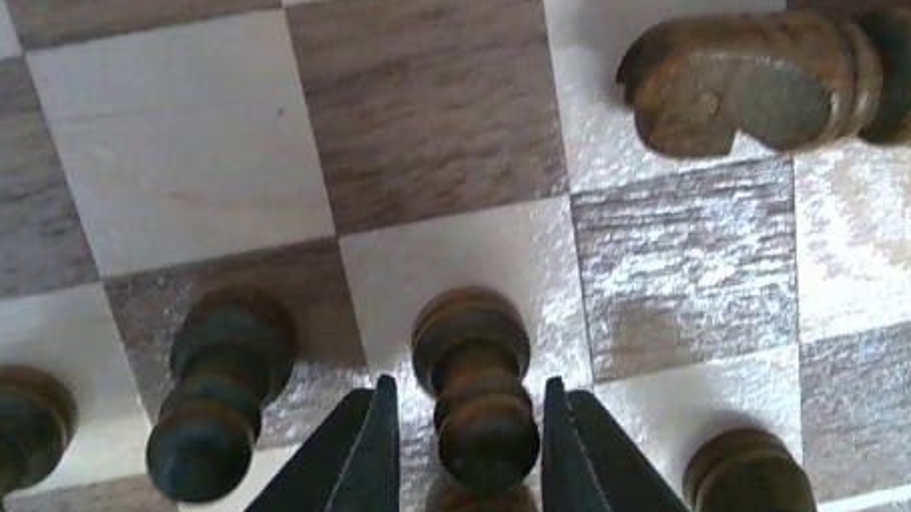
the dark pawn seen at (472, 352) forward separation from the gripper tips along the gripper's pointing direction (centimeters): 0.7
